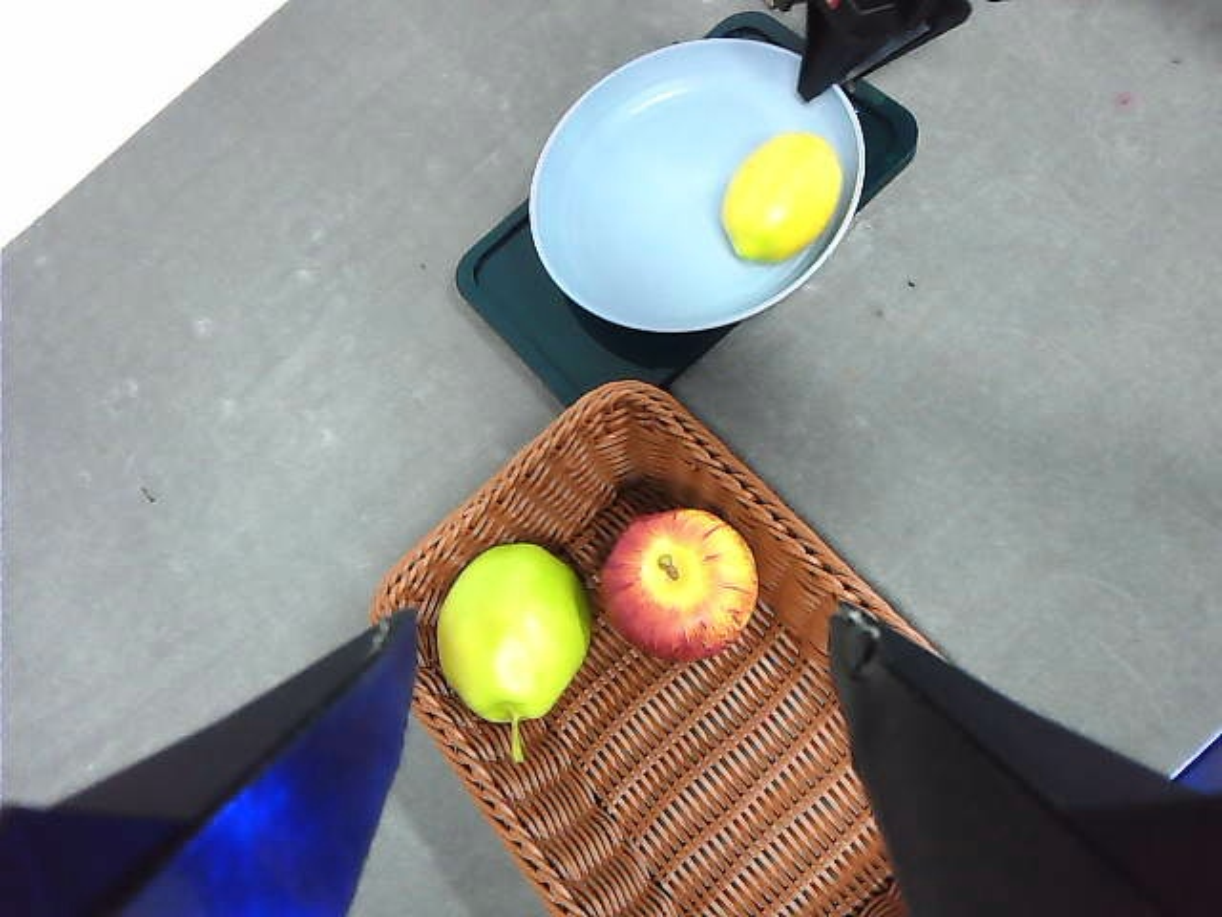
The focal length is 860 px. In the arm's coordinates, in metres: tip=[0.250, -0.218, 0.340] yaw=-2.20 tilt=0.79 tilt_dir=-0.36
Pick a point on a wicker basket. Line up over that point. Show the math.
Wicker basket: pixel (764, 803)
Where the gripper would land: (802, 761)
Gap right in the image ≈ -0.020 m
Gap up in the image ≈ -0.018 m
Image right, in the arm's axes = (cos(yaw), sin(yaw)) = (cos(-2.20), sin(-2.20)) = (-0.589, -0.808)
Image up, in the arm's axes = (-sin(yaw), cos(yaw)) = (0.808, -0.589)
Move = gap right × image right + gap up × image up = -0.020 × (-0.589, -0.808) + (-0.018) × (0.808, -0.589) = (-0.003, 0.027) m
Goal = tip + move = (0.250, -0.218) + (-0.003, 0.027) = (0.247, -0.191) m
Length of the move = √((-0.003)² + 0.027²) = 0.027 m
Lined up before moving (within 0.02 m)? 0.027 ≥ 0.02, so no
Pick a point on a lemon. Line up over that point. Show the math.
Lemon: pixel (783, 195)
Where the gripper would land: (802, 761)
Gap right in the image ≈ 0.018 m (as if seen from straight overhead; perspective puts the point's pixel left of the landing spot)
Gap up in the image ≈ 0.296 m
Image right, in the arm's axes = (cos(yaw), sin(yaw)) = (cos(-2.20), sin(-2.20)) = (-0.589, -0.808)
Image up, in the arm's axes = (-sin(yaw), cos(yaw)) = (0.808, -0.589)
Move = gap right × image right + gap up × image up = 0.018 × (-0.589, -0.808) + 0.296 × (0.808, -0.589) = (0.229, -0.189) m
Goal = tip + move = (0.250, -0.218) + (0.229, -0.189) = (0.479, -0.407) m
Length of the move = √(0.229² + (-0.189)²) = 0.297 m
Lined up before moving (within 0.02 m)? 0.297 ≥ 0.02, so no
